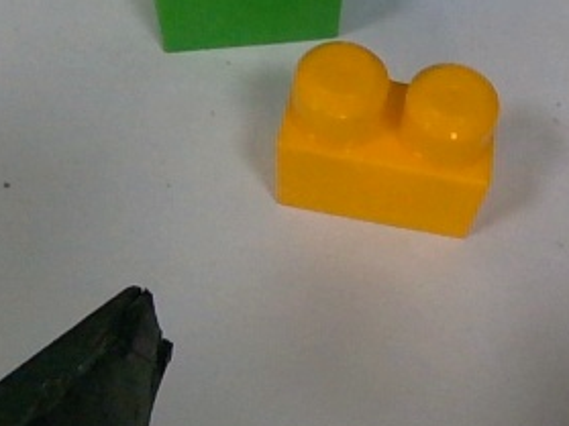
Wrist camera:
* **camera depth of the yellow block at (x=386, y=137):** 23 centimeters
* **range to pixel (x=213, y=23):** 28 centimeters
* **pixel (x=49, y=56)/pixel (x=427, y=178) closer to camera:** pixel (x=427, y=178)
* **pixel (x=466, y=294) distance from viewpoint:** 25 centimeters
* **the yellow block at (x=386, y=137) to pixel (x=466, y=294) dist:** 6 centimeters
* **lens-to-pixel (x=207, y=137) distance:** 28 centimeters
